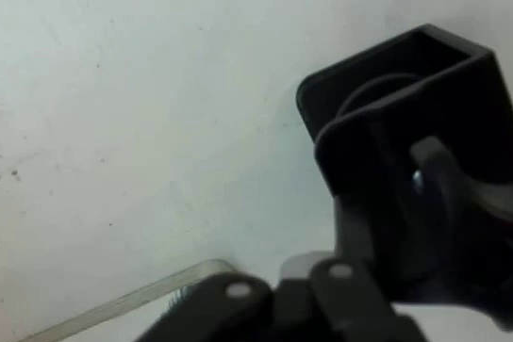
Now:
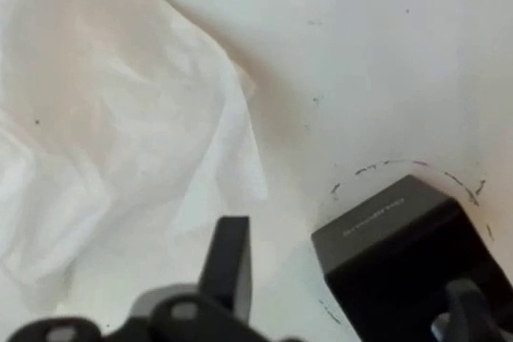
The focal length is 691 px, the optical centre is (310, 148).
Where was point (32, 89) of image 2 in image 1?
out of view
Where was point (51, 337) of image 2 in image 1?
on the gripper
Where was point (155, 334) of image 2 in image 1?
on the gripper
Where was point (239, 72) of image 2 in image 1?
out of view
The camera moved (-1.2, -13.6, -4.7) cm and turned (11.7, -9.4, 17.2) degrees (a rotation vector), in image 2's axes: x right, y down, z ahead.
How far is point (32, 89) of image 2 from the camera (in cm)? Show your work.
Same point in image 1: out of view, so can't triangulate
Depth by eye: about 21.4 cm
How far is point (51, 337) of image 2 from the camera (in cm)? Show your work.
Same point in image 1: it moves with the camera, so can't triangulate
Depth by eye: about 10.5 cm
